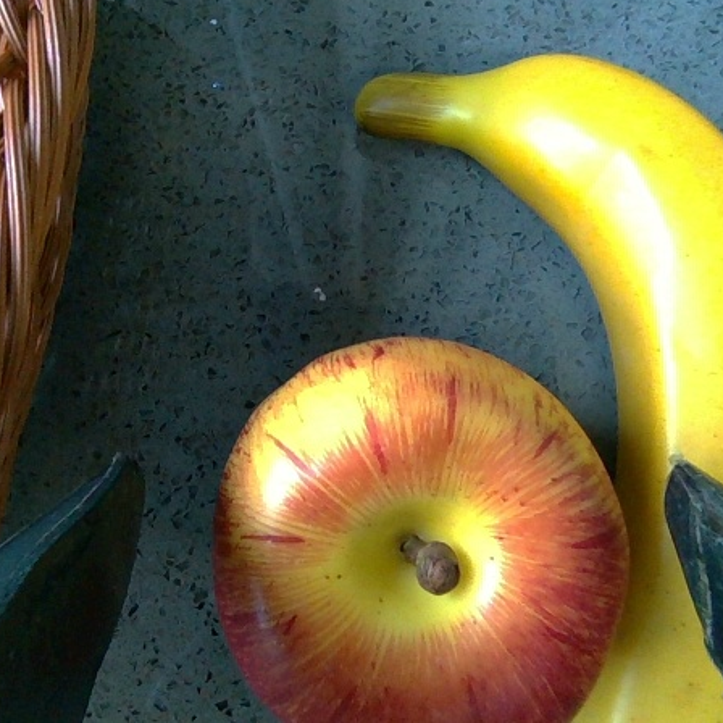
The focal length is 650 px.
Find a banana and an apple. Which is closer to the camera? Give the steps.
Banana: pixel (675, 231), depth ~ 12.7 cm
Apple: pixel (422, 536), depth ~ 9.9 cm
Compare the depths: 9.9 < 12.7
Closer to the camera: apple
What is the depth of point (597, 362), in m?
0.159
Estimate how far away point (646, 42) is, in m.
0.175
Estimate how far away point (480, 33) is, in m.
0.178
